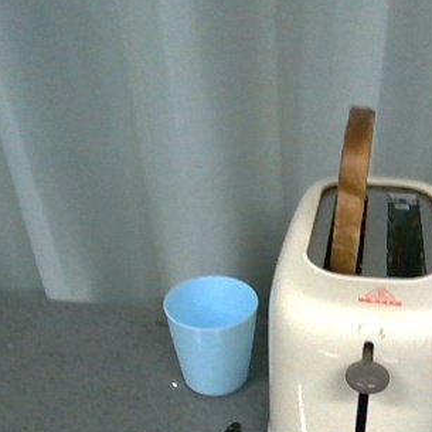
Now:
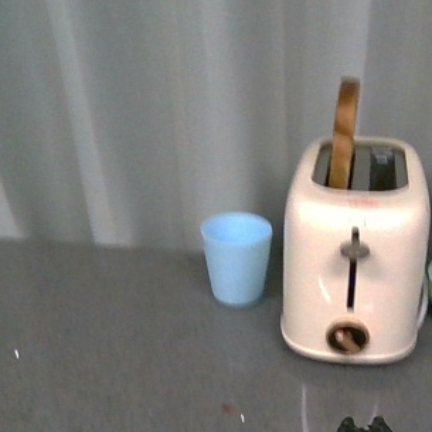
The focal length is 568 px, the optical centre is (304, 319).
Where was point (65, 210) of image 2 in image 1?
[9, 257]
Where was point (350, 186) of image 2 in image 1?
[360, 264]
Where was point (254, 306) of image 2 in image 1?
[236, 395]
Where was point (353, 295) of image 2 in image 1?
[364, 423]
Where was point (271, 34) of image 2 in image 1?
[255, 44]
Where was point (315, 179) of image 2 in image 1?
[311, 254]
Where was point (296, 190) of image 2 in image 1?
[287, 272]
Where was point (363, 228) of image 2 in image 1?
[379, 341]
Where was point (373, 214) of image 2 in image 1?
[392, 319]
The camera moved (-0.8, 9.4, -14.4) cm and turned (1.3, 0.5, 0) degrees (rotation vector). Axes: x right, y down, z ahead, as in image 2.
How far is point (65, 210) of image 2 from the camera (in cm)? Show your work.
Match in image 1: (9, 257)
Lens distortion: small
Without the rotation = (9, 257) rotated by (-1.3, -0.5, 0) degrees = (3, 270)
Shift in x = 3 - 65 = -62 px
Pixels from centre = 3 - 304 = -301 px
Depth = (focal length × move right - pixels from centre × move ahead) / shift = (568 × (-0.8) - (-301) × (-14.4)) / (-62) = (-454.4 - 4334.4) / (-62) = -4788.8 / (-62) = 77.2 cm
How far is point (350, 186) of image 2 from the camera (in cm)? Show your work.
Match in image 1: (360, 264)
Lens distortion: small
Without the rotation = (360, 264) rotated by (-1.3, -0.5, 0) degrees = (355, 277)
Shift in y = 277 - 186 = 91 px
Pixels from centre = 277 - 319 = -42 px
Depth = (focal length × move down - pixels from centre × move ahead) / shift = (568 × 9.4 - (-42) × (-14.4)) / 91 = (5339.2 - 604.8) / 91 = 4734.4 / 91 = 52.0 cm
